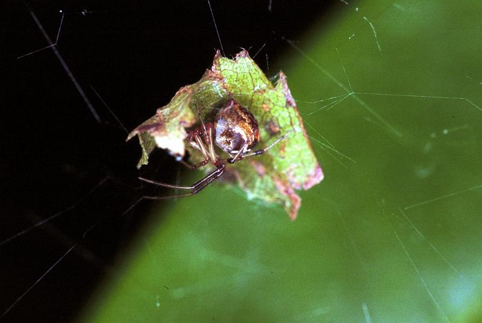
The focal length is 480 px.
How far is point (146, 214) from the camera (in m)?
0.039
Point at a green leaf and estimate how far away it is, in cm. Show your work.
Position in the image: (269, 115)
Opposite edges: (176, 93), (321, 173)
Apparent span = sqrt((321 - 176)^2 + (173 - 93)^2) = 166 px
True span: about 1.1 cm
Distance from the camera = focal length * true span / apparent span = 480 * 1.1 / 166 = 3.2 cm
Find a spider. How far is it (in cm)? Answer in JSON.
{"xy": [224, 136], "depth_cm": 3.3}
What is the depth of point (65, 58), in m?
0.035
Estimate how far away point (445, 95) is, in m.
0.030
